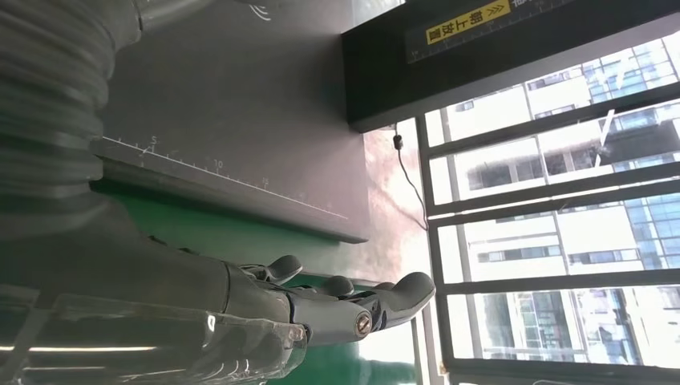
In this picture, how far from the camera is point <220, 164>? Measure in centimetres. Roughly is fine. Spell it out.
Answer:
Twenty-five centimetres
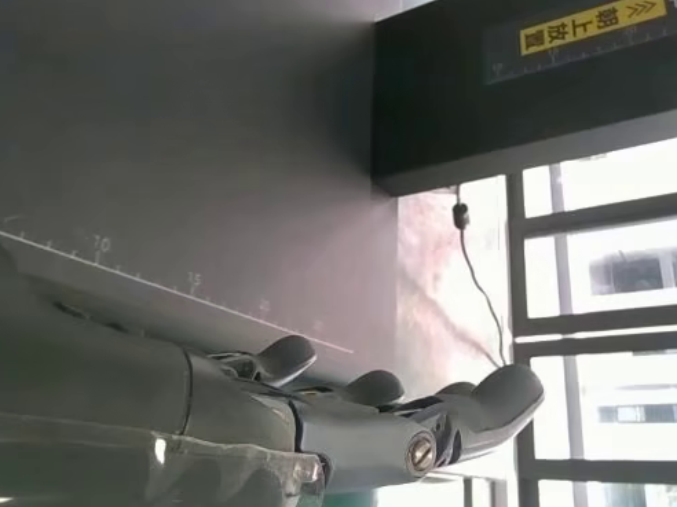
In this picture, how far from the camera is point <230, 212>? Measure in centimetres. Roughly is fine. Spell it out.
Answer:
Thirty centimetres
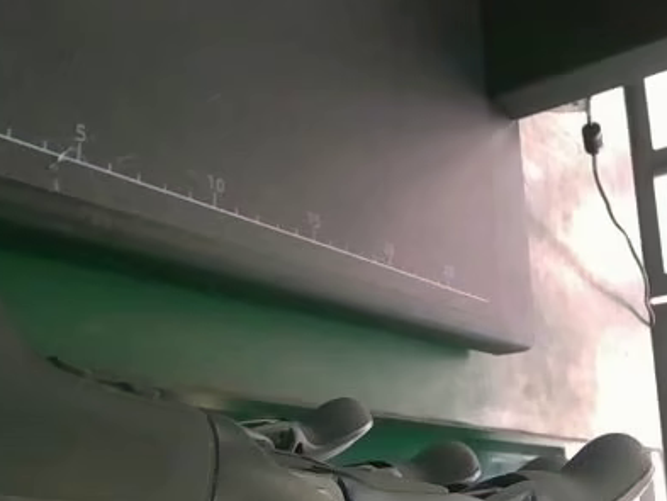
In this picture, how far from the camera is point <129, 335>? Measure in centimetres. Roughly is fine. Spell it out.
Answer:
Twenty-five centimetres
